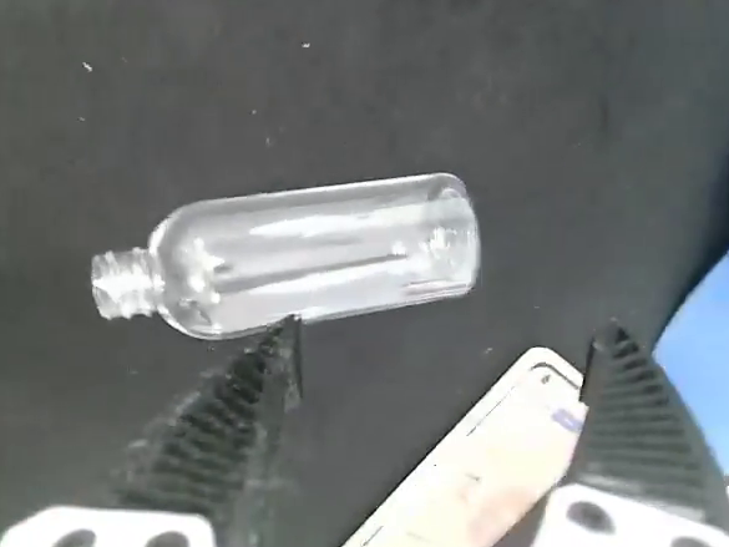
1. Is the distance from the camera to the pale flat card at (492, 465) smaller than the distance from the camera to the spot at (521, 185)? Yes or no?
No.
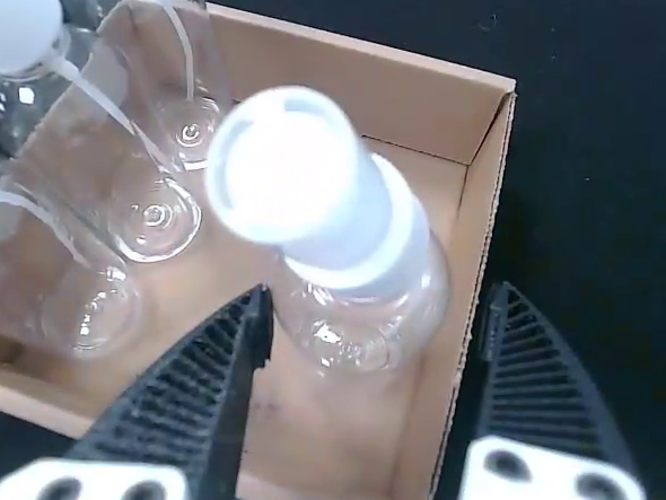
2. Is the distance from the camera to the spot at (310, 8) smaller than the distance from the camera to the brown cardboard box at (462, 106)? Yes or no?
No.
